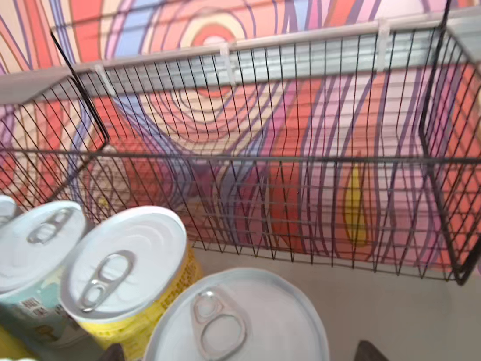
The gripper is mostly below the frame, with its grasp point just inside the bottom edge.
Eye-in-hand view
| gripper advance to level with the back-row yellow can at column 127, row 269 | 0.066 metres |
| the back-row yellow can at column 127, row 269 left/right from fingers | left 0.057 metres |
